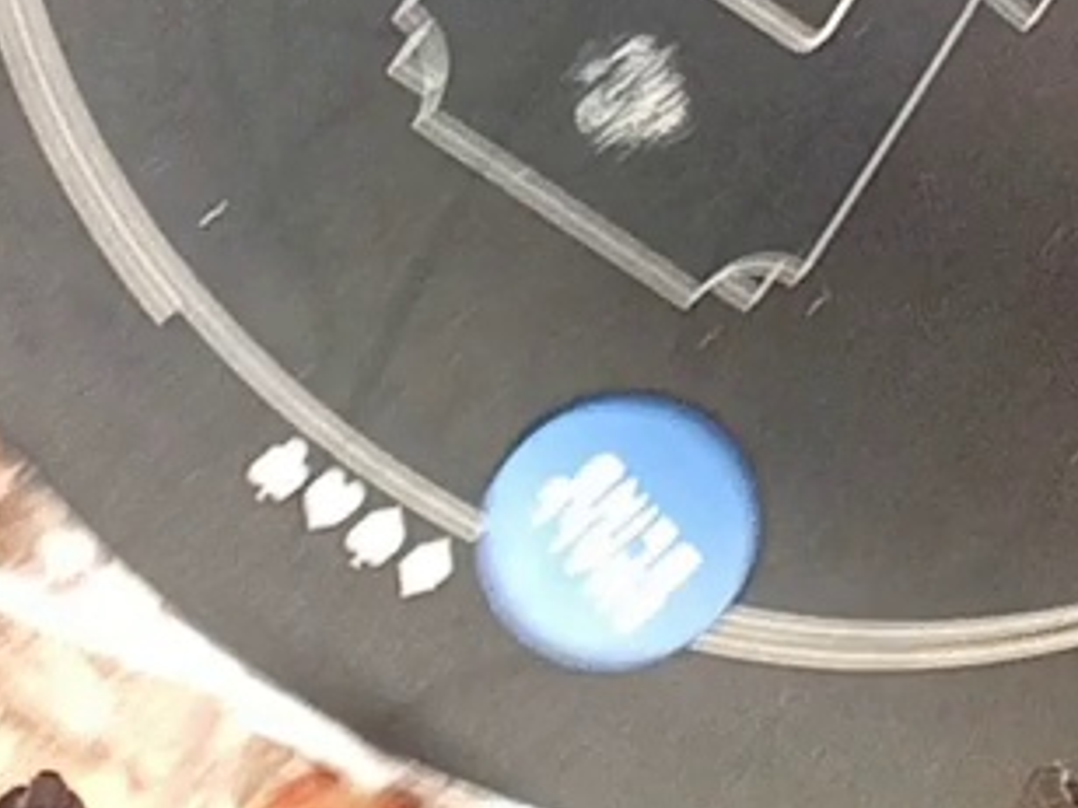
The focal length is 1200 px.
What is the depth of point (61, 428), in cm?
21.9
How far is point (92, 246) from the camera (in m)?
0.218
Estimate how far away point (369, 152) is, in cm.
21.5
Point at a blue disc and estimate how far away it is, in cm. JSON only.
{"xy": [624, 508], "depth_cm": 21.2}
